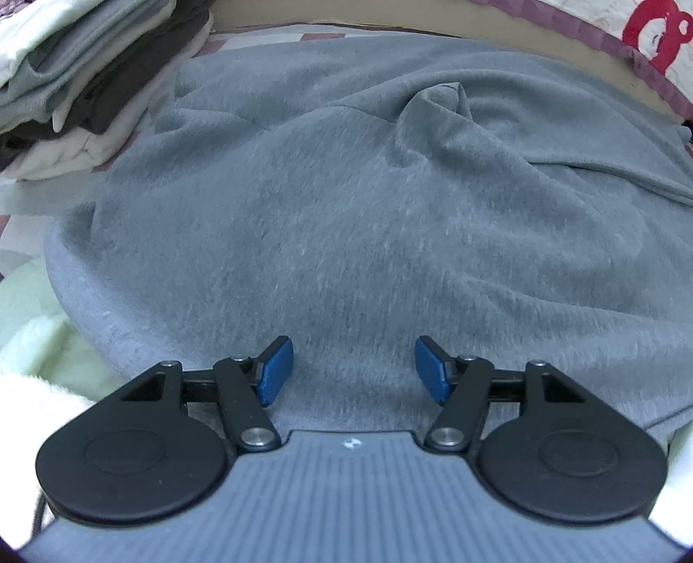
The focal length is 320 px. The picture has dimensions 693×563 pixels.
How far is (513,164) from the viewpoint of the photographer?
0.687ft

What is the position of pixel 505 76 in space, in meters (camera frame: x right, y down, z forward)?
(0.163, -0.210, 0.265)

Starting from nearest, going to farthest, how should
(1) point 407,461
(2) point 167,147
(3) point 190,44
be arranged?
(1) point 407,461
(2) point 167,147
(3) point 190,44

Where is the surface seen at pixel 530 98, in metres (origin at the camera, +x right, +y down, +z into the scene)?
(0.193, -0.191, 0.272)

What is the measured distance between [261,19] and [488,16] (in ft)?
1.30

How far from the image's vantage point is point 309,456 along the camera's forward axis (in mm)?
58

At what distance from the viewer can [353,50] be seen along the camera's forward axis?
0.32 metres

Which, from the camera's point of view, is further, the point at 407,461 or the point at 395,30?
the point at 395,30

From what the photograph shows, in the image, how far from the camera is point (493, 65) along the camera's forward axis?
0.31 meters

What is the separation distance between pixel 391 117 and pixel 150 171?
211 mm

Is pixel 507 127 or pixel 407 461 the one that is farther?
pixel 507 127

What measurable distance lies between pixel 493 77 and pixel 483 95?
0.03 metres

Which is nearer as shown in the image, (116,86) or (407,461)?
(407,461)

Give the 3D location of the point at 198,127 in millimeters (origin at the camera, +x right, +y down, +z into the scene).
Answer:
(-128, -126, 232)

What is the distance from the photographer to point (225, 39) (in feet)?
1.44

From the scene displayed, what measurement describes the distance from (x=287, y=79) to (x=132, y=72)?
208mm

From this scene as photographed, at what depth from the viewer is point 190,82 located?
27.3 cm

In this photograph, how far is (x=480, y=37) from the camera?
420 mm

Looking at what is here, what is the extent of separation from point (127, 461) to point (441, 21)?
0.63 m

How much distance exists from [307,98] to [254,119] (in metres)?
0.05

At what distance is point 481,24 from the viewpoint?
395mm

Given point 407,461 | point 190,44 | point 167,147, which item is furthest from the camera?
point 190,44

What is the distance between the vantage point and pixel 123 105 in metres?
0.27
